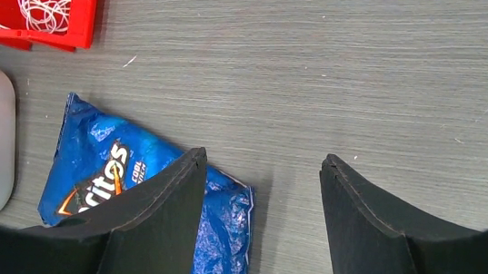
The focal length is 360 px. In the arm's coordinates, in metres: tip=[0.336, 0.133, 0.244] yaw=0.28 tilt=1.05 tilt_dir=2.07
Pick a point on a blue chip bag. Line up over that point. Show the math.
Blue chip bag: pixel (106, 155)
Going straight down, the gripper lands at: (344, 163)
Offset right in the image ≈ -0.279 m
Offset up in the image ≈ 0.008 m
Image right, in the arm's axes = (cos(yaw), sin(yaw)) = (cos(0.28), sin(0.28)) = (0.961, 0.276)
Image up, in the arm's axes = (-sin(yaw), cos(yaw)) = (-0.276, 0.961)
Move = offset right × image right + offset up × image up = -0.279 × (0.961, 0.276) + 0.008 × (-0.276, 0.961) = (-0.270, -0.069) m
Goal = tip + move = (0.336, 0.133) + (-0.270, -0.069) = (0.066, 0.064) m
Distance to move = √((-0.270)² + (-0.069)²) = 0.279 m
Already lined up (within 0.02 m)? 0.279 ≥ 0.02, so no
